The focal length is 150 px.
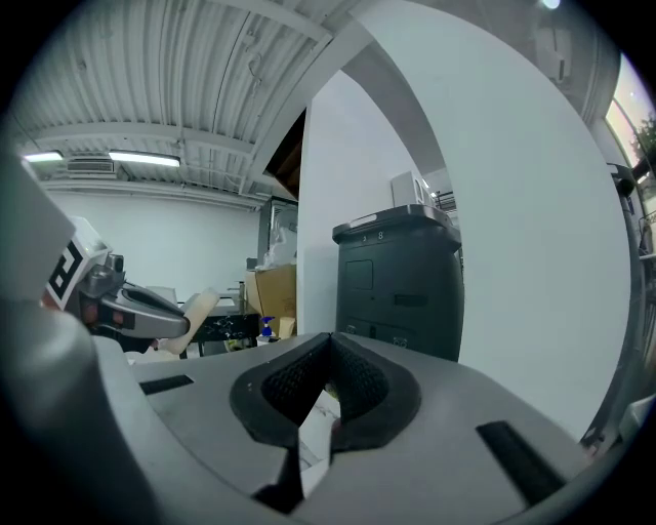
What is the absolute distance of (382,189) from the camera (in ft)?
5.029

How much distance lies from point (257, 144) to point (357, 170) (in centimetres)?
139.6

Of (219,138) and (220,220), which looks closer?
(219,138)

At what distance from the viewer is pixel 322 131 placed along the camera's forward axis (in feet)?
3.461

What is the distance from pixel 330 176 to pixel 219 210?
323.3 centimetres

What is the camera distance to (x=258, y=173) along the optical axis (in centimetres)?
221.1

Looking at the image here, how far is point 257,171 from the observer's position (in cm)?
216.1

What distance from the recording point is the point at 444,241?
482 mm

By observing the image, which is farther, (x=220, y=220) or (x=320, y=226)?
(x=220, y=220)

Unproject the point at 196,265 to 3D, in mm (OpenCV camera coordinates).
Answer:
(-2816, 129, 2683)

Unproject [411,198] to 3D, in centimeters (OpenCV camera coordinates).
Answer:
(88.4, -65.3, 149.6)

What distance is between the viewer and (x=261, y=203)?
3165 millimetres

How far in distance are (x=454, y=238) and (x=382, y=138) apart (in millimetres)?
2009

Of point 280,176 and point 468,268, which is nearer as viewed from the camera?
point 468,268

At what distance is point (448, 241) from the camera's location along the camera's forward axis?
19.12 inches

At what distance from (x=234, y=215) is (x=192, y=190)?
1.090 m

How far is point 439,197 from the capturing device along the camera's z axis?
4.321m
